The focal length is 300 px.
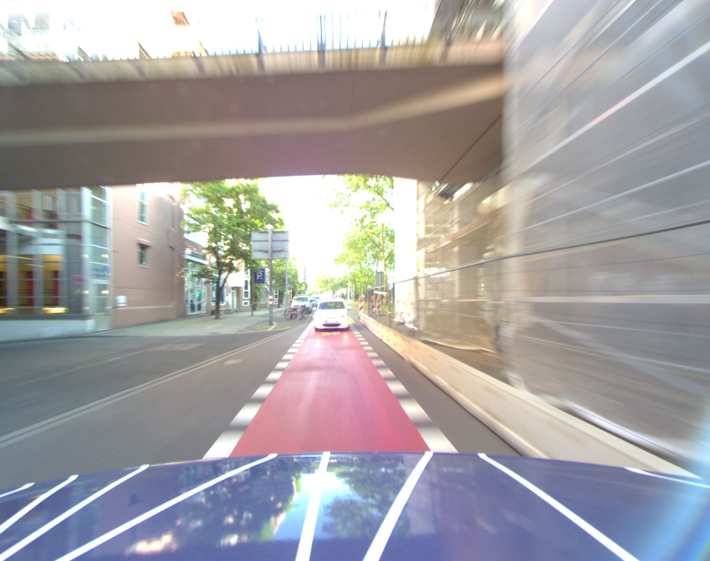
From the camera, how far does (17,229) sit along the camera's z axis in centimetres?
1268

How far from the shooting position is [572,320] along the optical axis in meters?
3.69

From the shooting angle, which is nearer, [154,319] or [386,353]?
[386,353]

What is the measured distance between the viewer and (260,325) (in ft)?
58.5

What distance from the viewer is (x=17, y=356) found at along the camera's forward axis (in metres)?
8.32

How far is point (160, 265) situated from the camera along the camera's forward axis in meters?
18.4

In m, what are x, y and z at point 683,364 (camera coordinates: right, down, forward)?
(5.18, 1.36, 5.26)

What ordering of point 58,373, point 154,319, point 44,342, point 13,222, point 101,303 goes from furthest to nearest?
point 154,319 → point 101,303 → point 13,222 → point 44,342 → point 58,373

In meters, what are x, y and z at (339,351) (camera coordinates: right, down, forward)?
(-0.52, 2.17, 9.12)

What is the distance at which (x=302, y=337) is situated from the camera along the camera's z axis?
1257cm

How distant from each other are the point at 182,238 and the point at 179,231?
2.09ft

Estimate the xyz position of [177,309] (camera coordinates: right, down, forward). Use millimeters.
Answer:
(-12628, 2024, 20139)

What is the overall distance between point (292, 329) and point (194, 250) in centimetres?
1308

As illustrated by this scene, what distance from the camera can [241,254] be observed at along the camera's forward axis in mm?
22383

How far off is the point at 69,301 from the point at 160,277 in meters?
5.18

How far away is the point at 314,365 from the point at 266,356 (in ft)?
6.55

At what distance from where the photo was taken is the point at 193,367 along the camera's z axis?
707cm

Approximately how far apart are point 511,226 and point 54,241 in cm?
1948

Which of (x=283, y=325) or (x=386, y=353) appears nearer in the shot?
(x=386, y=353)

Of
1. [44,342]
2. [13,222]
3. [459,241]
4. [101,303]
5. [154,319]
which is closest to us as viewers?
[459,241]

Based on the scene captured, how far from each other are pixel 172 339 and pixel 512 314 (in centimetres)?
1275

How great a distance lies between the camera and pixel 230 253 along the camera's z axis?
816 inches

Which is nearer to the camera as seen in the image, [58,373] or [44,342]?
[58,373]
